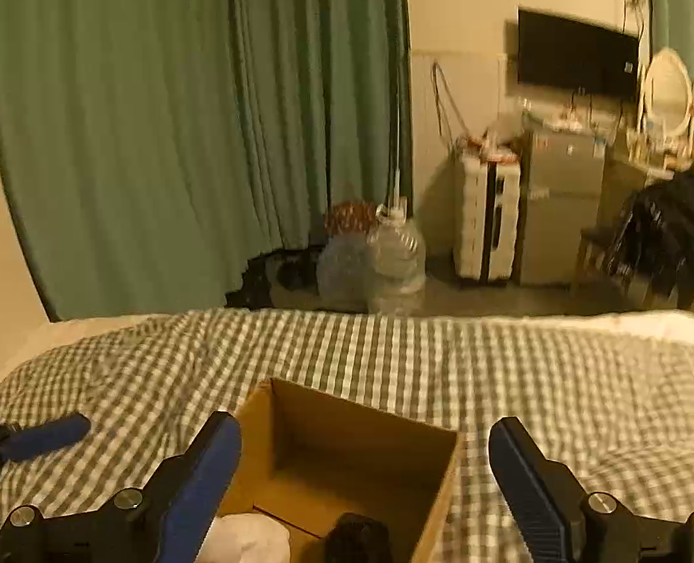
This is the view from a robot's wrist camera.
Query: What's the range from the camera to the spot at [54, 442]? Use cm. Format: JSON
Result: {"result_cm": 16.3}
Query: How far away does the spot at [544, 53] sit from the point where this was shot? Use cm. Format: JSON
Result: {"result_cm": 163.4}
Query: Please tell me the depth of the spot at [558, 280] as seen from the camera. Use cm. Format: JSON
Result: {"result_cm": 182.0}
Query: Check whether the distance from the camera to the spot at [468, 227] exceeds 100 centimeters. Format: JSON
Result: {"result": true}
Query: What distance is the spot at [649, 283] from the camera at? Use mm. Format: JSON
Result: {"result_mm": 1063}
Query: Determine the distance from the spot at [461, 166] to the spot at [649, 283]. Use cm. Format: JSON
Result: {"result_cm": 97.3}
